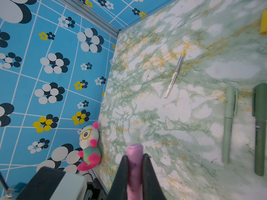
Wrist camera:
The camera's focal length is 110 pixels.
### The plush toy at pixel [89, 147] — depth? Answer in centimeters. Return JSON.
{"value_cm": 52.7}

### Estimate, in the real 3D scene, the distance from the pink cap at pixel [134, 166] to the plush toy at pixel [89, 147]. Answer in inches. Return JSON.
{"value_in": 20.2}

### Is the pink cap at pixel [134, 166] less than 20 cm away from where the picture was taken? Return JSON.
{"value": true}

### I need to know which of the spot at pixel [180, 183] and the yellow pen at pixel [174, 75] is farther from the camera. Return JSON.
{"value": "yellow pen at pixel [174, 75]"}

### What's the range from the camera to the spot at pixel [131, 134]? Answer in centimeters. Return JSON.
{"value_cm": 41.2}

